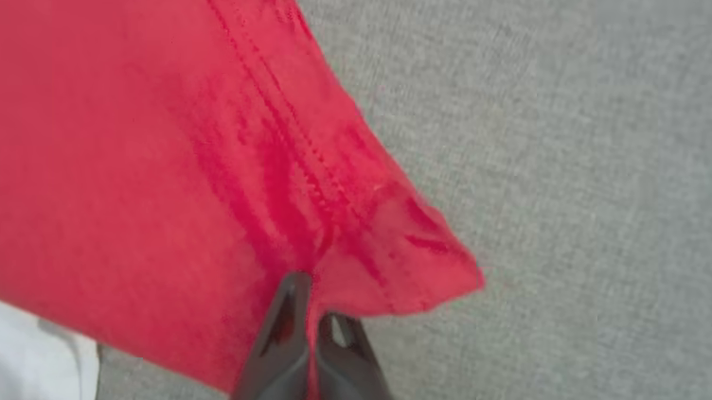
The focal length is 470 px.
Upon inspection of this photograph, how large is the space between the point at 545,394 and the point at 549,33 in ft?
0.353

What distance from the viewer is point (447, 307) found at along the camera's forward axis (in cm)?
13.9

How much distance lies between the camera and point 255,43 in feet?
0.452

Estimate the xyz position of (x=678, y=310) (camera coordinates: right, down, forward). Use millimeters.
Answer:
(95, 33, 147)

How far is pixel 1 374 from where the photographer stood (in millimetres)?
125

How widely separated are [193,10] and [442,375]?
132 mm

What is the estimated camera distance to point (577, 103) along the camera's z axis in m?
0.148

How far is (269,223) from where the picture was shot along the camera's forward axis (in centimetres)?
13.3

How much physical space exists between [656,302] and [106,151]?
17.0 cm

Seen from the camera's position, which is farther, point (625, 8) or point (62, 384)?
point (625, 8)

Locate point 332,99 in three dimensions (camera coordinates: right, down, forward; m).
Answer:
(-0.007, -0.029, 0.139)

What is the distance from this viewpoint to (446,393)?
5.48 inches

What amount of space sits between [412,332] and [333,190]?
4.8 cm

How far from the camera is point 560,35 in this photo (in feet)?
0.492

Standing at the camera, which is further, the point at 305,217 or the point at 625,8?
the point at 625,8

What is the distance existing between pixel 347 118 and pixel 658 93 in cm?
9.3

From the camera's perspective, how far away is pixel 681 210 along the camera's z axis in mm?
150

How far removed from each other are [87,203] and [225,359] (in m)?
0.063

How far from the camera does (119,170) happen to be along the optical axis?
0.437 ft

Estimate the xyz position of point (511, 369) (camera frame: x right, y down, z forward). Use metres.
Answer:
(0.046, 0.051, 0.141)
